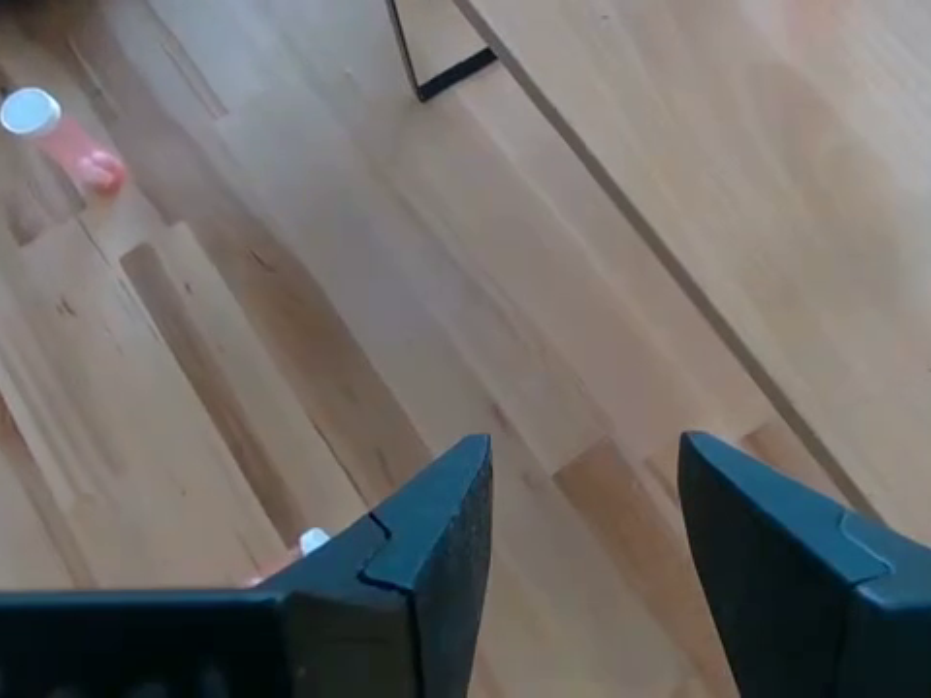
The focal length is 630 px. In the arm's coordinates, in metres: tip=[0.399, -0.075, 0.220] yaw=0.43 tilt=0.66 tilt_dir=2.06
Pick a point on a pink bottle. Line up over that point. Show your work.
Pink bottle: pixel (30, 115)
Going straight down, the gripper lands at: (575, 515)
Gap right in the picture ≈ -0.281 m
Gap up in the picture ≈ 0.194 m
Picture right, in the arm's axes = (cos(yaw), sin(yaw)) = (cos(0.43), sin(0.43)) = (0.909, 0.417)
Picture up, in the arm's axes = (-sin(yaw), cos(yaw)) = (-0.417, 0.909)
Move = gap right × picture right + gap up × picture up = -0.281 × (0.909, 0.417) + 0.194 × (-0.417, 0.909) = (-0.336, 0.059) m
Target = tip + move = (0.399, -0.075) + (-0.336, 0.059) = (0.063, -0.016) m
Length of the move = √((-0.336)² + 0.059²) = 0.341 m
Already lined up (within 0.02 m)? 0.341 ≥ 0.02, so no
